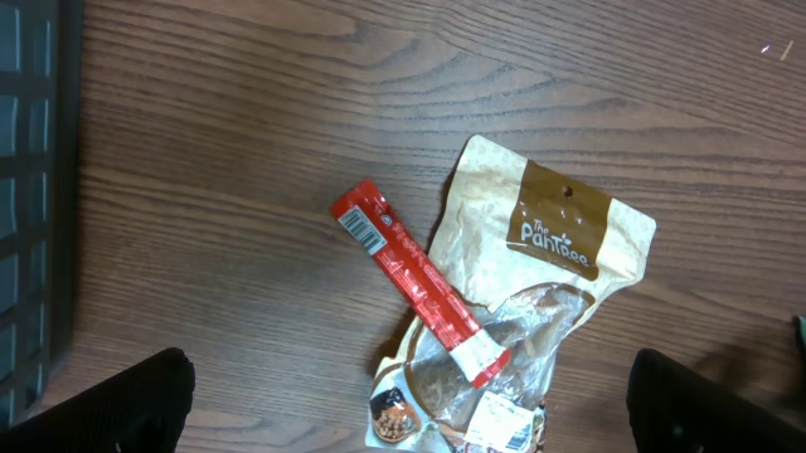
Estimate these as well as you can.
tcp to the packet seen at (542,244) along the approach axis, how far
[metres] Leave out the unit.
0.159
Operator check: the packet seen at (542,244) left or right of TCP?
right
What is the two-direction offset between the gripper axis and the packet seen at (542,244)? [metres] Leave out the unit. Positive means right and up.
[0.088, -0.053]
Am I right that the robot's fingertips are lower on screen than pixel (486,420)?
no
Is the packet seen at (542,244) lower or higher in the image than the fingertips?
higher
